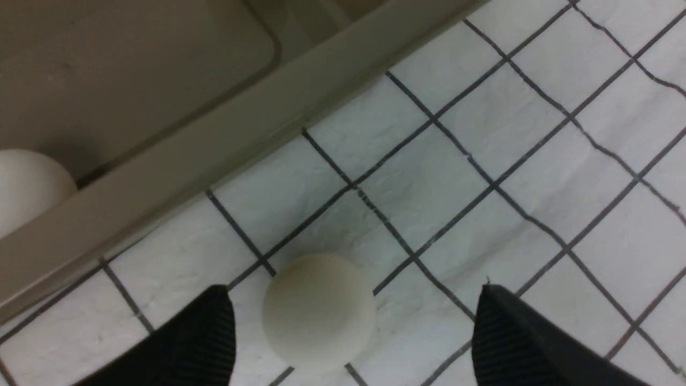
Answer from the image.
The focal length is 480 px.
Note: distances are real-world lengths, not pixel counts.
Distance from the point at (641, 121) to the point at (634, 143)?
0.012m
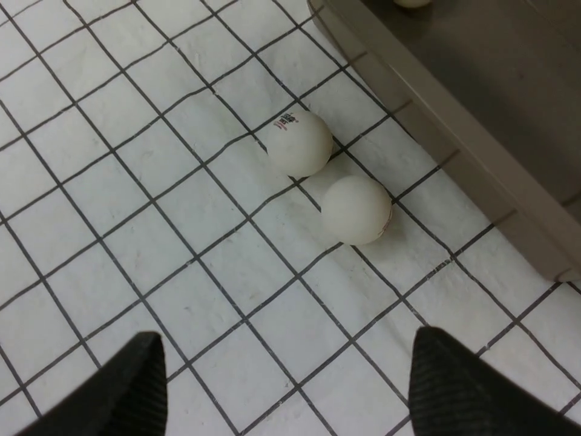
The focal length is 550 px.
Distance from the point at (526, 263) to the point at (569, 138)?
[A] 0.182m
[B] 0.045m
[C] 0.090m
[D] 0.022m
[C] 0.090m
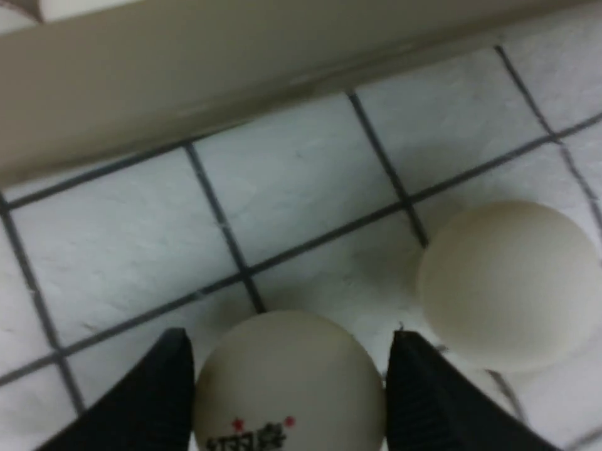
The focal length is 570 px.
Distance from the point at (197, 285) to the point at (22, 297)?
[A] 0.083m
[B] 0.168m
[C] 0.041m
[C] 0.041m
